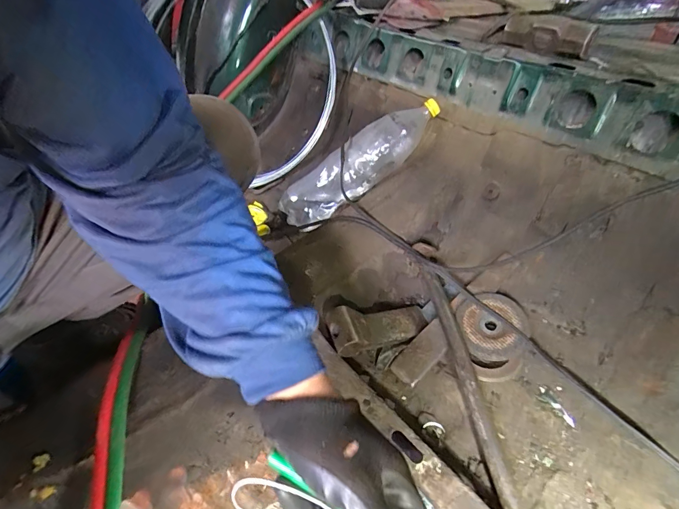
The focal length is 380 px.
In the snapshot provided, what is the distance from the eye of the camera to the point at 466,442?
462 mm

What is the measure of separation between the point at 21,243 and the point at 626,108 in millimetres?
696

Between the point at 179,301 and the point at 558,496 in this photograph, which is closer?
the point at 179,301

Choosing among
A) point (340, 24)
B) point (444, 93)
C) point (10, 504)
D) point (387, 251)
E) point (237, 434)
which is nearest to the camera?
point (10, 504)

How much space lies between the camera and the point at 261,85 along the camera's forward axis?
3.101 feet

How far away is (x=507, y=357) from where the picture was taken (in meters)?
0.50

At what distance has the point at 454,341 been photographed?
1.682 ft

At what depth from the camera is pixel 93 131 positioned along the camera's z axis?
26.3 cm

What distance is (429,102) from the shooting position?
0.67 metres

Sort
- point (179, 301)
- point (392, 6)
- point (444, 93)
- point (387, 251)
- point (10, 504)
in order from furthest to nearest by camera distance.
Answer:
point (392, 6), point (444, 93), point (387, 251), point (10, 504), point (179, 301)

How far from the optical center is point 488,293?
54.5 cm

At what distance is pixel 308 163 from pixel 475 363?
600mm

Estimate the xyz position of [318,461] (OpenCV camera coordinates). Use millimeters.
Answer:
(-13, 134, 243)

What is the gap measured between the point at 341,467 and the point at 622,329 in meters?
0.45

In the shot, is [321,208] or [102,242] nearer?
[102,242]

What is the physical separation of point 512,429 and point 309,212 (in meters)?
0.48

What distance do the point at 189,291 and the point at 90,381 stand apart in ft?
0.90

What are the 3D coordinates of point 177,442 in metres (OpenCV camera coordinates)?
(-0.202, 0.234, 0.467)

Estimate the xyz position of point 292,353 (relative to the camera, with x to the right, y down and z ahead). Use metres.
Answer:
(-0.035, 0.073, 0.278)

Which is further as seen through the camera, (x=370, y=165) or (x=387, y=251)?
(x=370, y=165)

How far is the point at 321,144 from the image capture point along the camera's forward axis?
0.94 metres

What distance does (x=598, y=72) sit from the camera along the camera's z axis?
0.51 metres

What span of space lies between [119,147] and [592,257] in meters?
0.58
